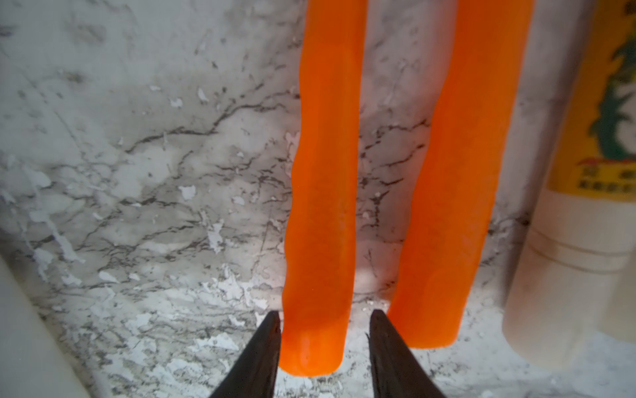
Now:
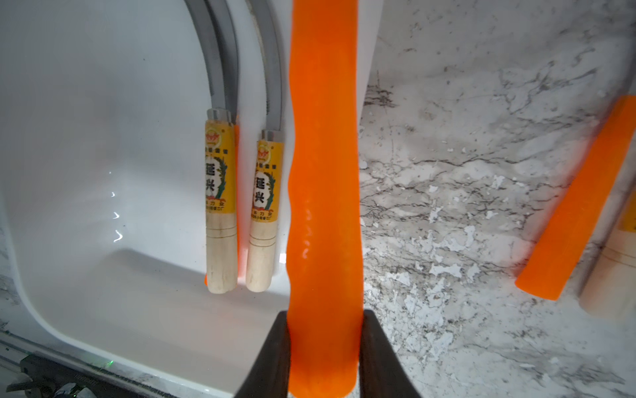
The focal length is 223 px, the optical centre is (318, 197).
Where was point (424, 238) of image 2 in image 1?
[222, 278]
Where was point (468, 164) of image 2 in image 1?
[226, 123]
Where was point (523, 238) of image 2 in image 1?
[384, 240]
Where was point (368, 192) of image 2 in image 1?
[86, 226]
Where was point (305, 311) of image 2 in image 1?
moved
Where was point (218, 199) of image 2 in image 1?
out of view
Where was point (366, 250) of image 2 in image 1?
[145, 316]
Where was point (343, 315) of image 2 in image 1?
moved
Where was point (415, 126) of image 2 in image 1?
[79, 69]
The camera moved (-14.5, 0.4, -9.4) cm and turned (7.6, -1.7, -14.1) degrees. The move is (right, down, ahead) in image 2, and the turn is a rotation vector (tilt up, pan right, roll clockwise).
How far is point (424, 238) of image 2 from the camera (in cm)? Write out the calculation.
Match in image 1: (222, 278)
Lens distortion: small
Corrected for the turn = (222, 278) rotated by (-7.6, 1.7, 14.1) degrees = (204, 285)
Shift in x = 204 - 424 = -220 px
Pixels from centre = 204 - 318 = -114 px
Depth = (focal length * move right - pixels from centre * move ahead) / shift = (223 * (-14.5) - (-114) * (-9.4)) / (-220) = (-3233.5 - 1071.6) / (-220) = -4305.1 / (-220) = 19.6 cm
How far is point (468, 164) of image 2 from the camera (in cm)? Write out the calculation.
Match in image 1: (226, 123)
Lens distortion: small
Corrected for the turn = (226, 123) rotated by (-7.6, 1.7, 14.1) degrees = (253, 137)
Shift in x = 253 - 468 = -215 px
Pixels from centre = 253 - 318 = -65 px
Depth = (focal length * move right - pixels from centre * move ahead) / shift = (223 * (-14.5) - (-65) * (-9.4)) / (-215) = (-3233.5 - 611) / (-215) = -3844.5 / (-215) = 17.9 cm
